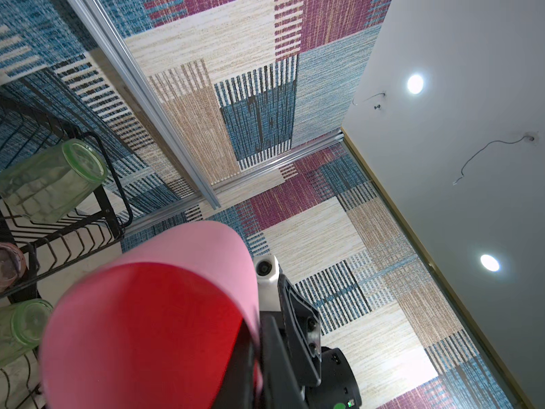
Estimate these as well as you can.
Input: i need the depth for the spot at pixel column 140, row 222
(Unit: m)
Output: about 0.849m
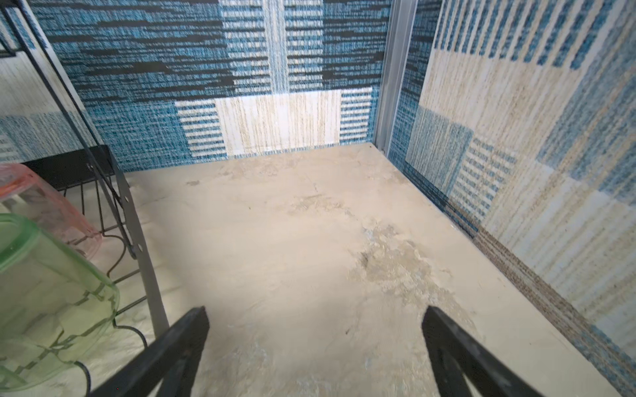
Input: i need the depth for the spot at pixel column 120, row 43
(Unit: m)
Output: about 0.355m
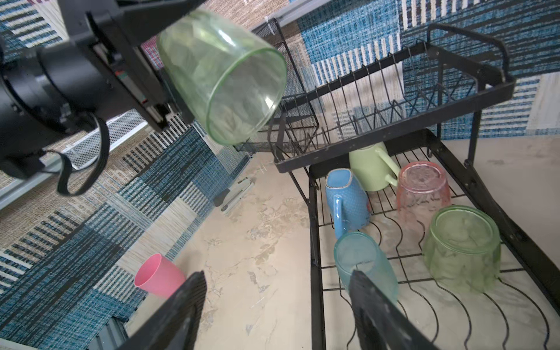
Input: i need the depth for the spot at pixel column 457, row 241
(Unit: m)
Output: about 0.244m
